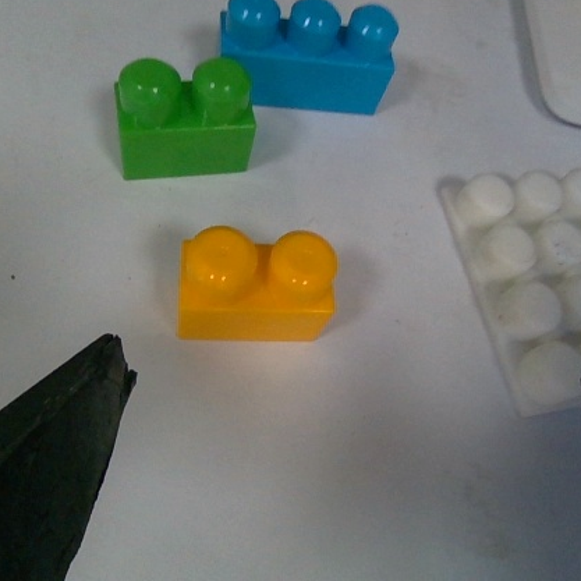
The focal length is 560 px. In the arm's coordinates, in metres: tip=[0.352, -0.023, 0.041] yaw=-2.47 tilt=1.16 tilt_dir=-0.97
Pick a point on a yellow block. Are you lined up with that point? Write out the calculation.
Yellow block: pixel (258, 283)
Where the gripper would land if it went straight down: (254, 525)
Offset right in the picture ≈ -0.008 m
Offset up in the picture ≈ 0.079 m
Picture right, in the arm's axes = (cos(yaw), sin(yaw)) = (cos(-2.47), sin(-2.47)) = (-0.783, -0.622)
Picture up, in the arm's axes = (-sin(yaw), cos(yaw)) = (0.622, -0.783)
Move = offset right * picture right + offset up * picture up = -0.008 * (-0.783, -0.622) + 0.079 * (0.622, -0.783) = (0.055, -0.057) m
Goal = tip + move = (0.352, -0.023) + (0.055, -0.057) = (0.407, -0.080) m
Distance to move = sqrt(0.055^2 + (-0.057)^2) = 0.079 m
Lined up (within 0.02 m)? 0.079 >= 0.02, so no
